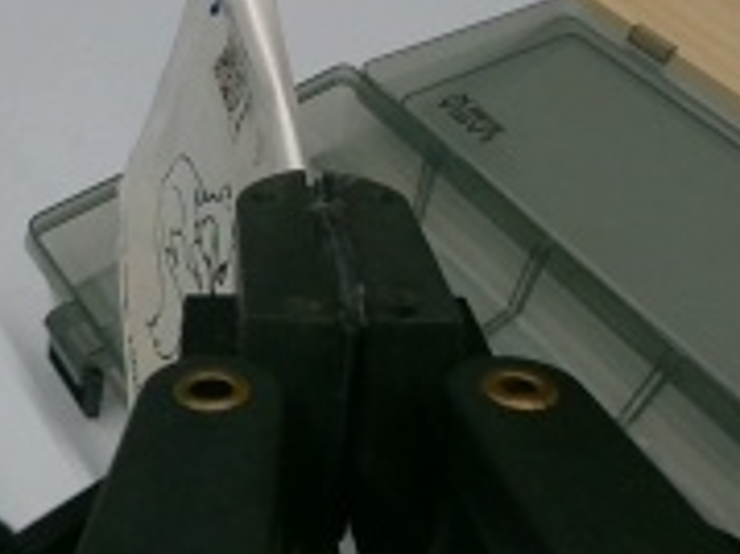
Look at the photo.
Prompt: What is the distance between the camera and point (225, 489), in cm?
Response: Approximately 6.2 centimetres

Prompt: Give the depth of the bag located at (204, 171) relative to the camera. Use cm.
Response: Approximately 13.7 centimetres

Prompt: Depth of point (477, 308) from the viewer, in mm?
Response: Approximately 315 millimetres

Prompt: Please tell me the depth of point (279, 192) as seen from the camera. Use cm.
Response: Approximately 9.9 centimetres

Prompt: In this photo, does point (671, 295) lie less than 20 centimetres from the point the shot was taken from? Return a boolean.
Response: False

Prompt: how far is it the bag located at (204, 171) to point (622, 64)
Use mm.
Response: Approximately 286 millimetres

